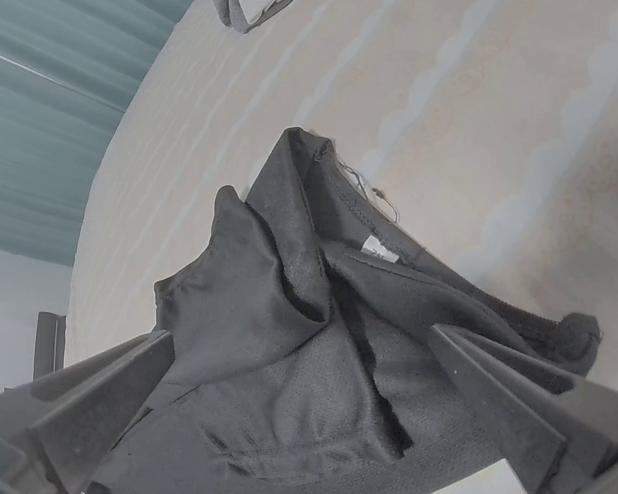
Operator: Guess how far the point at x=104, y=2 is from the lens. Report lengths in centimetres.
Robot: approximately 81.0 centimeters
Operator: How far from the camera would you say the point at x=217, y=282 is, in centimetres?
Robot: approximately 19.6 centimeters
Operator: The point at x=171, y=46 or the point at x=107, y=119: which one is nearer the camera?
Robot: the point at x=171, y=46
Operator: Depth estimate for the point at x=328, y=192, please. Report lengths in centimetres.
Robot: approximately 15.5 centimeters
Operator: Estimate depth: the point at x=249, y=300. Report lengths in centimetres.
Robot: approximately 16.2 centimeters
